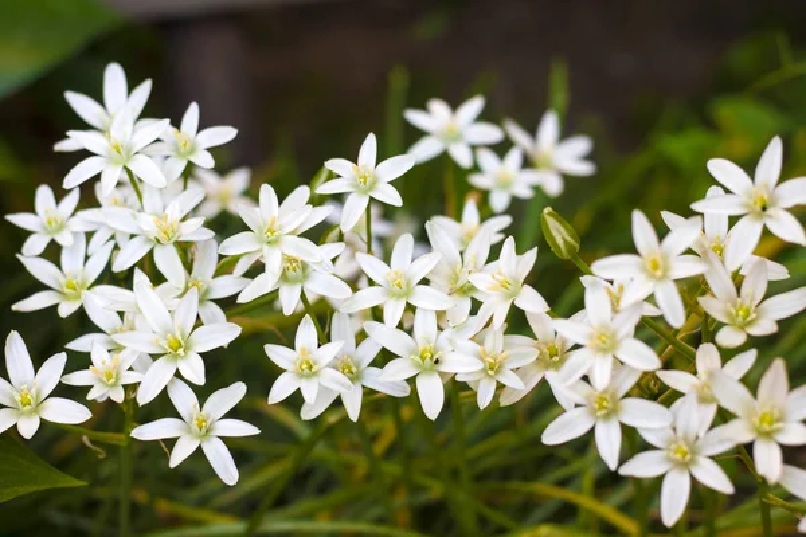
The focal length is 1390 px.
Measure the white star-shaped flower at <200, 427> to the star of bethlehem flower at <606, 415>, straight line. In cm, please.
Approximately 11.9 centimetres.
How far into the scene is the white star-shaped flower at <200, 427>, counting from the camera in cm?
Approximately 41.1 centimetres.
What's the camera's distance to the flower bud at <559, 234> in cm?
Approximately 40.2 centimetres.
